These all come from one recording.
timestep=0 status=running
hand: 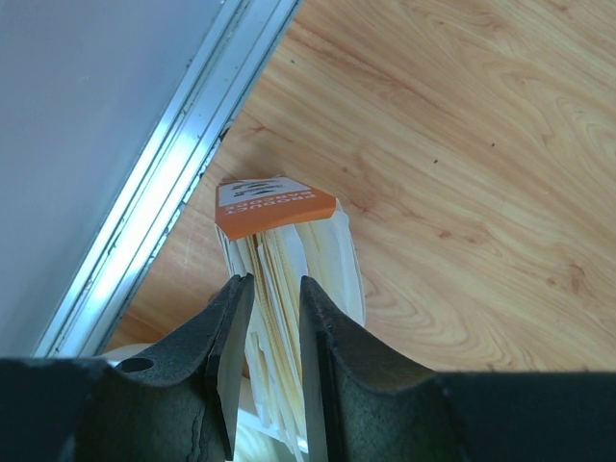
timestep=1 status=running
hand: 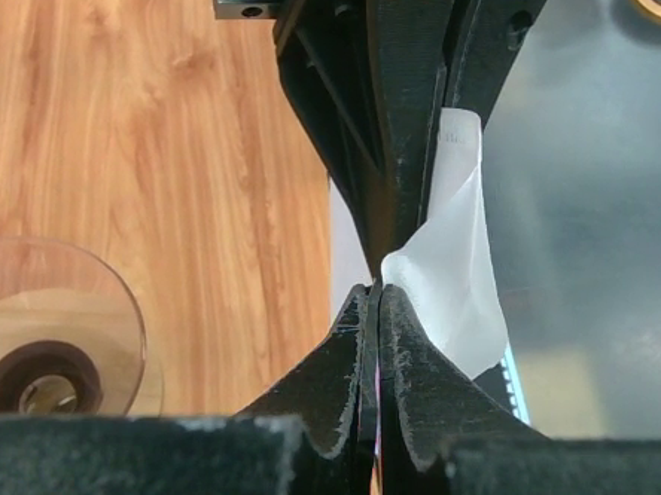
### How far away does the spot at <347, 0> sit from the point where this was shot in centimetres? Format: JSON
{"result_cm": 15.6}

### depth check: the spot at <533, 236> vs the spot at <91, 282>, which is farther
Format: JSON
{"result": "spot at <533, 236>"}

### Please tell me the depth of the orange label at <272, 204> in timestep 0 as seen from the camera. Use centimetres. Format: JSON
{"result_cm": 17.9}

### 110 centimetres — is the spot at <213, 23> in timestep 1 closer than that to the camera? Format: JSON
{"result": true}

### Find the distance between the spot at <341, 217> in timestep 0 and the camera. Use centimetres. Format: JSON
{"result_cm": 18.1}

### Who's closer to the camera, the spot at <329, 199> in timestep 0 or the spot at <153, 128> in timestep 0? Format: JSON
{"result": "spot at <329, 199> in timestep 0"}

